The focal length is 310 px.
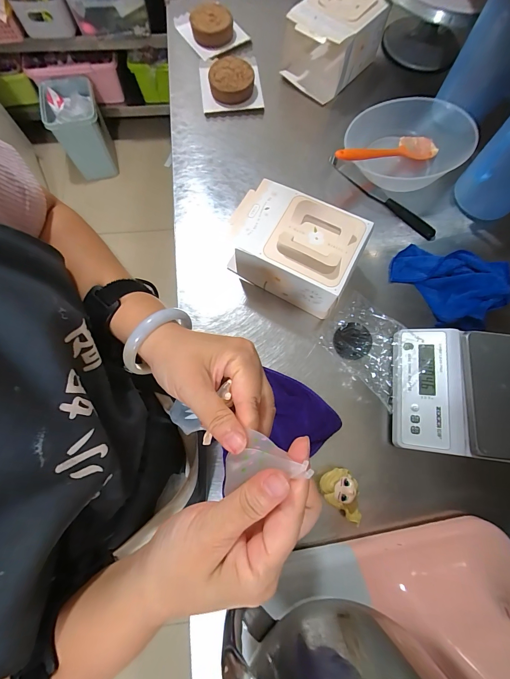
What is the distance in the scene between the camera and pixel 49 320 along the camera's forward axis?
0.20m

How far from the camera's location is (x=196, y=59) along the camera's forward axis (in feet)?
2.44

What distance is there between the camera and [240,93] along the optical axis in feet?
2.20

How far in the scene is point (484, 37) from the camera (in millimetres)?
584

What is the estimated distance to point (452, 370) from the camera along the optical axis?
1.537 ft

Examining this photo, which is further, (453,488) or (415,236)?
(415,236)

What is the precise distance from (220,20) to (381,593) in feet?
3.82

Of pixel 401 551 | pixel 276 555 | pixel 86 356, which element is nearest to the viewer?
pixel 276 555

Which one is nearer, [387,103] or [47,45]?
[387,103]

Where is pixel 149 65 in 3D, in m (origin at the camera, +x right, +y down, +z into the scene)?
(-0.493, -1.278, 1.421)

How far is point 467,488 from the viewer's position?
1.574ft

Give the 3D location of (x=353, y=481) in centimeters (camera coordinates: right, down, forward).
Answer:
(14.2, 20.5, 43.8)

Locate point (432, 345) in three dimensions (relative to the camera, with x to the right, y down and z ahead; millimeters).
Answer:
(280, 10, 482)

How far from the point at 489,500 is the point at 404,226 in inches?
19.49

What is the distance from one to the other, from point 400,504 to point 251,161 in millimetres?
703

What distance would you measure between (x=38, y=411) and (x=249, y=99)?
2.572 ft

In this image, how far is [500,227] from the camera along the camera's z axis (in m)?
0.62

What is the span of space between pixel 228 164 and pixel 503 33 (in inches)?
21.84

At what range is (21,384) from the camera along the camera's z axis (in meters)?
0.17

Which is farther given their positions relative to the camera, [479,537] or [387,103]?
[387,103]

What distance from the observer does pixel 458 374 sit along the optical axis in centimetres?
46.7

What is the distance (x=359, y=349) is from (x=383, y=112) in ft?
1.69

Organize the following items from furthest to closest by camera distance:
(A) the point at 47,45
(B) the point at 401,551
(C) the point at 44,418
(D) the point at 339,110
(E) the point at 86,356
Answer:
(A) the point at 47,45, (D) the point at 339,110, (B) the point at 401,551, (E) the point at 86,356, (C) the point at 44,418
